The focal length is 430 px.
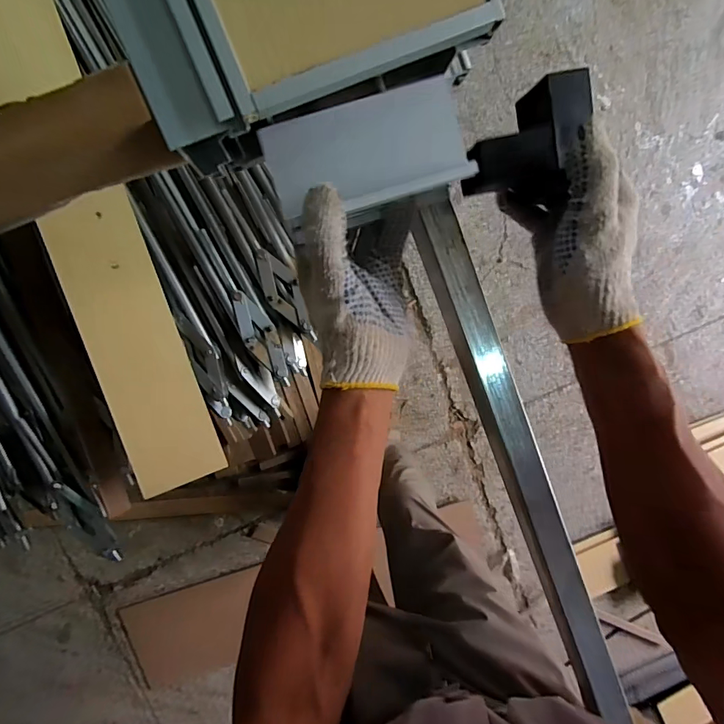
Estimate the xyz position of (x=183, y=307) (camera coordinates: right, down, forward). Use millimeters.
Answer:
(-359, -109, 861)

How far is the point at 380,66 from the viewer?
0.925 feet

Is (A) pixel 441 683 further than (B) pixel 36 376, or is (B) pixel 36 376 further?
(B) pixel 36 376

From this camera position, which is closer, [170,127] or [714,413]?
[170,127]

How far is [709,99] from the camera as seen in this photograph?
4.286 ft

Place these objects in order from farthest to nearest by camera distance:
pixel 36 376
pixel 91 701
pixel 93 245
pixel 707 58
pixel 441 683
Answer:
pixel 91 701 > pixel 707 58 > pixel 36 376 > pixel 93 245 > pixel 441 683

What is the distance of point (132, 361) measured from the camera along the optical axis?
77.3 cm

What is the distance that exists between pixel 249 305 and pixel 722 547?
77.3 cm

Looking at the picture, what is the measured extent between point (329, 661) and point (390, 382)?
0.646ft

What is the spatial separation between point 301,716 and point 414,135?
393 mm

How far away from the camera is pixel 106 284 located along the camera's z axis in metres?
0.770

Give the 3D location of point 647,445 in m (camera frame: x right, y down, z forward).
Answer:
(0.203, 0.059, 0.305)

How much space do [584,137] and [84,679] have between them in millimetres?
1925

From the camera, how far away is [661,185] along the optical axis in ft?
4.339

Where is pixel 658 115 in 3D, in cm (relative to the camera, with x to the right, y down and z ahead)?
(89.7, -74.4, 129.4)

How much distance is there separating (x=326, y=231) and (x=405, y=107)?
4.29 inches

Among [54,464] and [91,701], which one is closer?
[54,464]

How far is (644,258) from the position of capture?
1341 millimetres

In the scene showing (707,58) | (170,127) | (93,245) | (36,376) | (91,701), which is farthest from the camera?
(91,701)

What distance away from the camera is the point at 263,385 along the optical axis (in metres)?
0.900

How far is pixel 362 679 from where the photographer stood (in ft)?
1.637

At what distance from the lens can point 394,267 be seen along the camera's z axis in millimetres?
345

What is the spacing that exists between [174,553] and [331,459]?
1.280 metres
